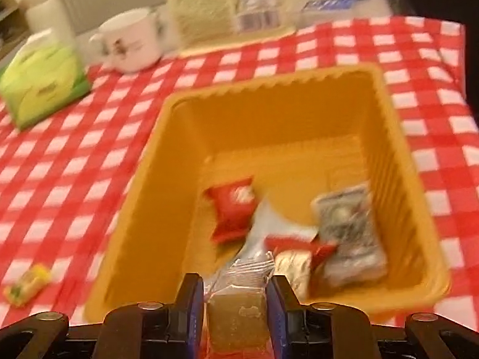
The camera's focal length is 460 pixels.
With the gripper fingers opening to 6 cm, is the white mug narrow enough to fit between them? no
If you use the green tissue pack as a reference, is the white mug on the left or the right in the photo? right
